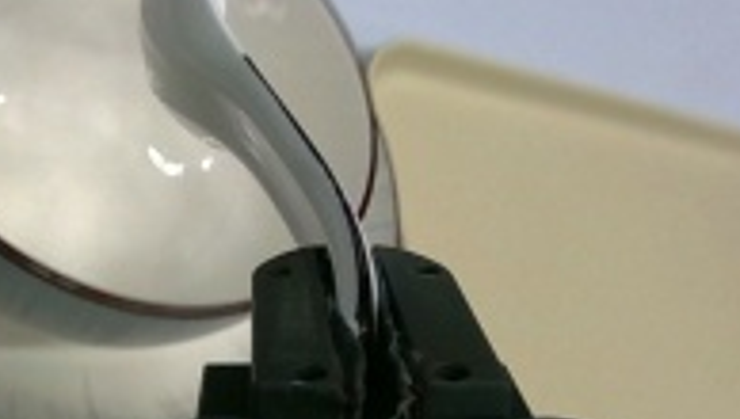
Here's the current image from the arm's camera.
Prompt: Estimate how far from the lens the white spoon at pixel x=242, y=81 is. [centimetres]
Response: 12.4 cm

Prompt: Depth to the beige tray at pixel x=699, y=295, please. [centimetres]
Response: 40.0 cm

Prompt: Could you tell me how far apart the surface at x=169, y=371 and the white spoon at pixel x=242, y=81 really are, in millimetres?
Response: 94 mm

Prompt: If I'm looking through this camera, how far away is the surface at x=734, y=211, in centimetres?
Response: 45.9 cm

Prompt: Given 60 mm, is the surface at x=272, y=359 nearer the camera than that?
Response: no

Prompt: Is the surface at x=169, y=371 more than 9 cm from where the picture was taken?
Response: yes

